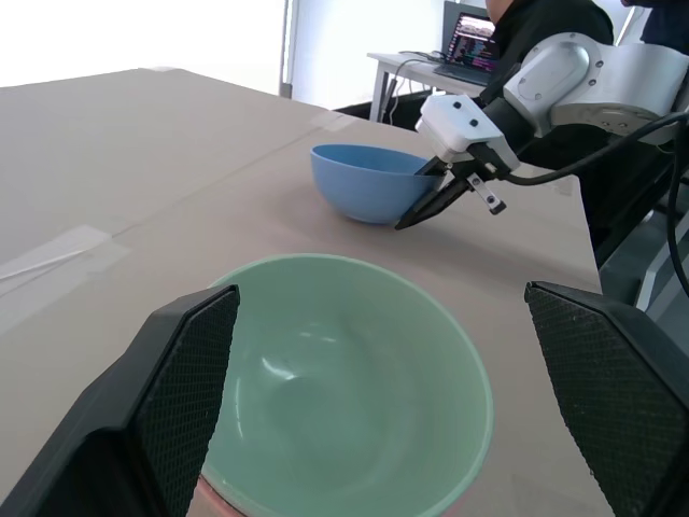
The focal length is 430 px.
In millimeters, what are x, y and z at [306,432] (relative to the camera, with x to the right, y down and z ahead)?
(-19, 87, 212)

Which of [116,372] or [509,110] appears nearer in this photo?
[116,372]

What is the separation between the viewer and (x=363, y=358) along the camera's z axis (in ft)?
0.773

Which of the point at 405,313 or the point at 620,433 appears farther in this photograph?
the point at 405,313

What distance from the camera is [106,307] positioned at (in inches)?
11.07

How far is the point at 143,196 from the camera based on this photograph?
1.357 ft

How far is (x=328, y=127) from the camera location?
0.703 m

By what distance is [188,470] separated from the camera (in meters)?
0.070

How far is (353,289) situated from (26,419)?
180mm

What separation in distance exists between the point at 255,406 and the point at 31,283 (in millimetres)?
197

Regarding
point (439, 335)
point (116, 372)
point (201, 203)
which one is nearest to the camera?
point (116, 372)

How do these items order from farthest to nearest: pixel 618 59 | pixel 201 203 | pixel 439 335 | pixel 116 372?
pixel 201 203, pixel 618 59, pixel 439 335, pixel 116 372

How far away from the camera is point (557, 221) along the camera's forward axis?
20.25 inches

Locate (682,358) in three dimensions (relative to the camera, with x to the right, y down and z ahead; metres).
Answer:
(0.051, 0.015, 0.063)

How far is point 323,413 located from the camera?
222mm

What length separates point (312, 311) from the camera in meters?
0.240

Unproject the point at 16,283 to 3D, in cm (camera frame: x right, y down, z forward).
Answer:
(-22.7, 1.7, 29.0)

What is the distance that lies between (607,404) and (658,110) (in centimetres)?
31.5

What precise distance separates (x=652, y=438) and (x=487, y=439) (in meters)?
0.109

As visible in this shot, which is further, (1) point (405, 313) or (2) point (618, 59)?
(2) point (618, 59)

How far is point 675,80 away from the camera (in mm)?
294

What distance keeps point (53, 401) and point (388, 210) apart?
28.9 cm

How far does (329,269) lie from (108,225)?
23.7 centimetres
